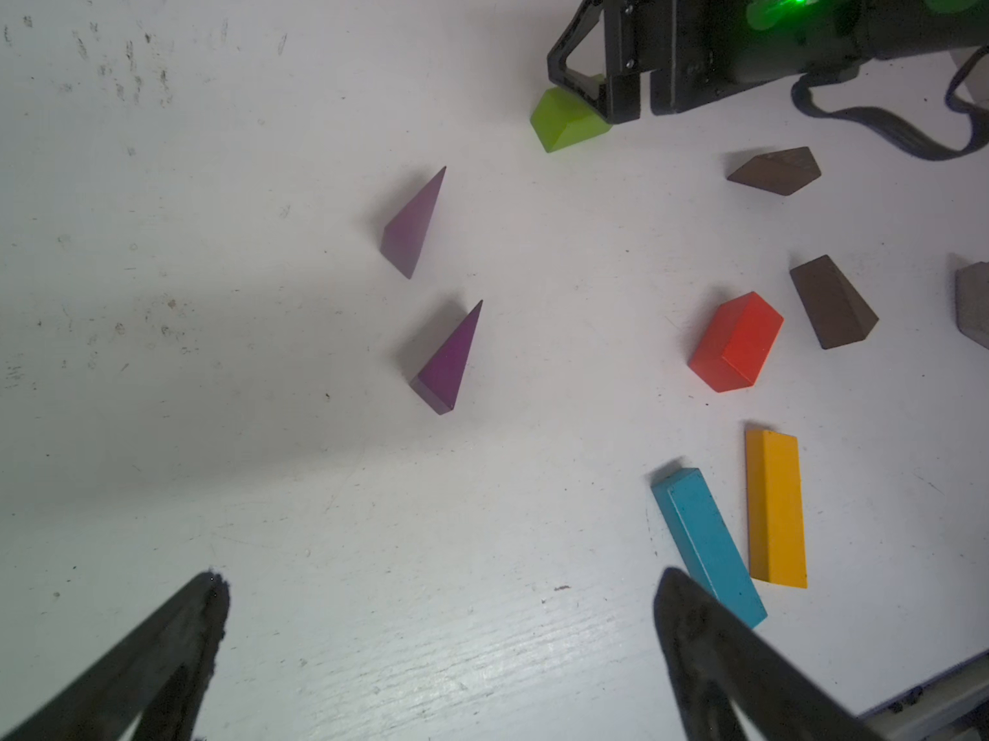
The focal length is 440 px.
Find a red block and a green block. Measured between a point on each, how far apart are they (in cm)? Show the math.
Red block: at (743, 330), depth ≈ 29.2 cm
Green block: at (566, 122), depth ≈ 30.1 cm
Difference across the image ≈ 17.8 cm
Depth difference = 30.1 - 29.2 = 0.9 cm
Distance = √(difference across the image² + depth difference²) = √(17.8² + 0.9²) = 17.8 cm
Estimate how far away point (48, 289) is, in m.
0.228
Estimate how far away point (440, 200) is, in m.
0.295
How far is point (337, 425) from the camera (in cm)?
24.6
